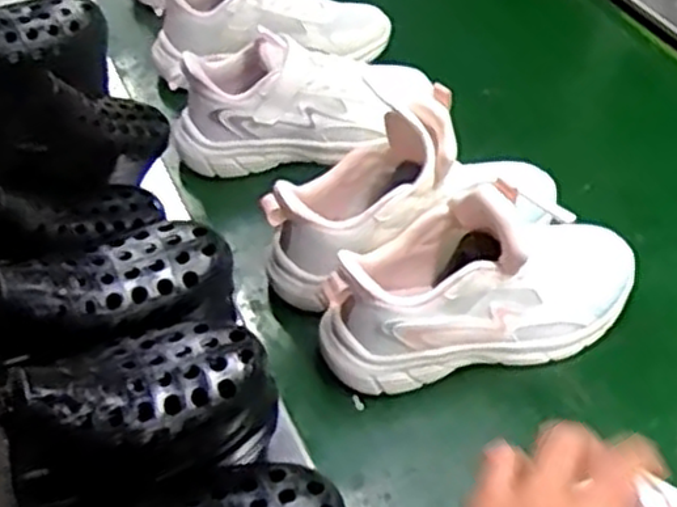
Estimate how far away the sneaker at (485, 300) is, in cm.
63.6
